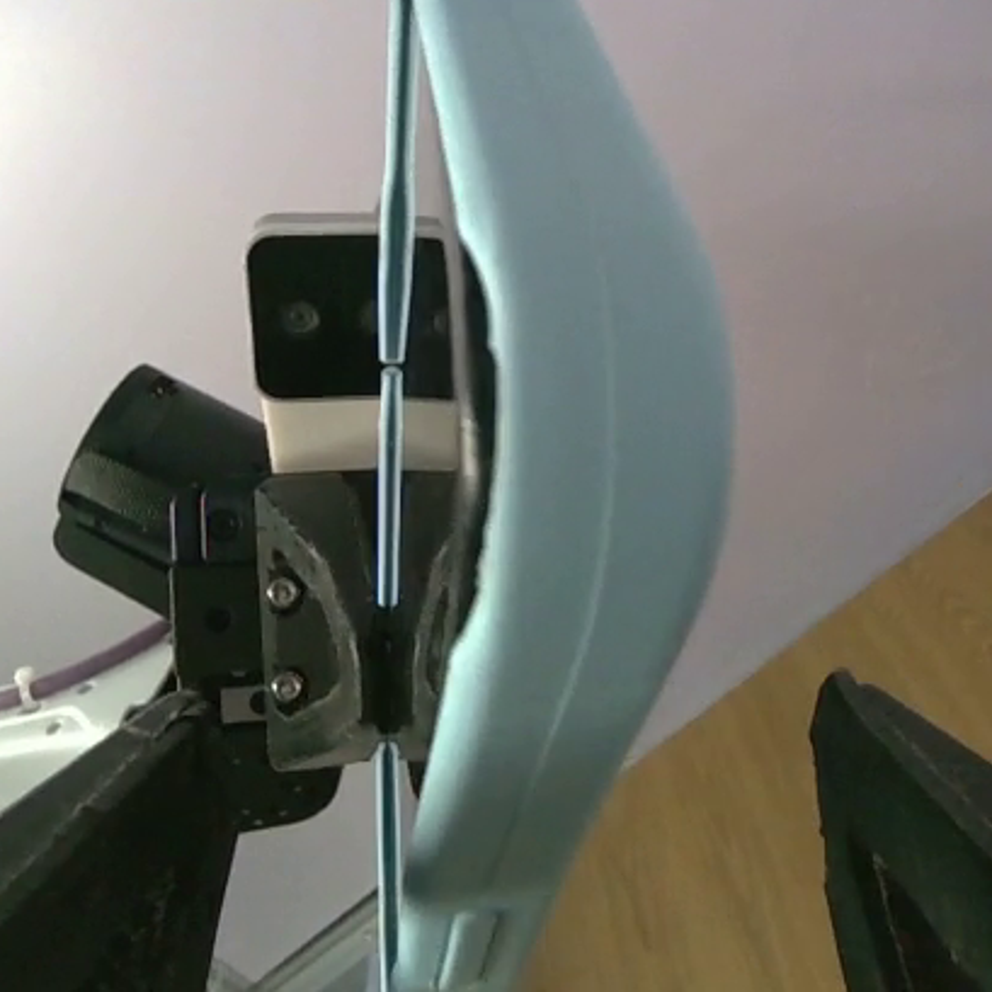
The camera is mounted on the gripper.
(1) Could you work out how far sideways the hand must move to line up with the case seen at (590, 435) in cm?
Solution: 0.3 centimetres right.
(2) Should the gripper go up or down in the onboard camera view so it's aimed squarely at the case seen at (590, 435)?
Solution: Up.
